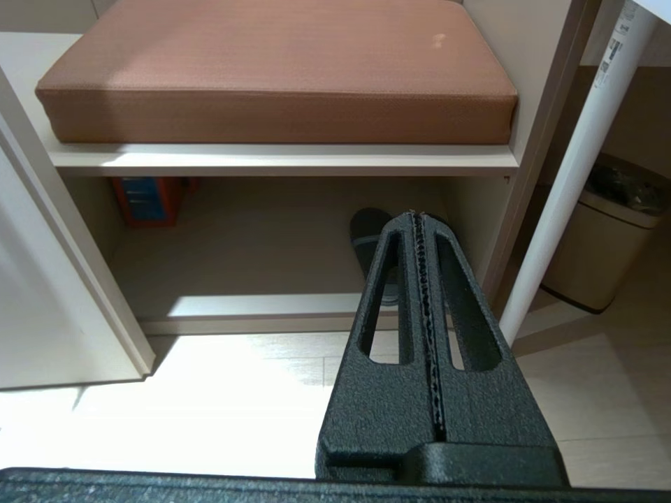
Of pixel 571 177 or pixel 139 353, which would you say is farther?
pixel 139 353

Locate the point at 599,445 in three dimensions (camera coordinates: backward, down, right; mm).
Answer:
(-771, 351, 476)

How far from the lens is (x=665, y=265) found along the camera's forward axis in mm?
1057

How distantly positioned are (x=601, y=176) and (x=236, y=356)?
0.806 meters

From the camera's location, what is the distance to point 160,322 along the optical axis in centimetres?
92.5

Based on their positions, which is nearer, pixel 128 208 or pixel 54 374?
pixel 54 374

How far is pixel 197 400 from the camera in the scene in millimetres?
859

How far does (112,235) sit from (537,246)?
883 millimetres

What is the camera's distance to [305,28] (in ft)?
2.544

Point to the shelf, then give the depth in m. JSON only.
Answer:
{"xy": [258, 303], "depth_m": 0.941}

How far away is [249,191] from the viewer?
116.9 centimetres

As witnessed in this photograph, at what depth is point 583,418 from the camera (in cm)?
80.6

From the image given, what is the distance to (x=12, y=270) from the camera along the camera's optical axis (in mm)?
669

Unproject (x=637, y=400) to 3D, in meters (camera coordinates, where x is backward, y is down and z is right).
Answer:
(-0.825, 0.291, 0.586)

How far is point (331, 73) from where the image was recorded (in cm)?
66.8

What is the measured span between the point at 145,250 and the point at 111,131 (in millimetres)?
407

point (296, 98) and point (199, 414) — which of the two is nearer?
point (296, 98)

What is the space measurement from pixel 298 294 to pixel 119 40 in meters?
0.543
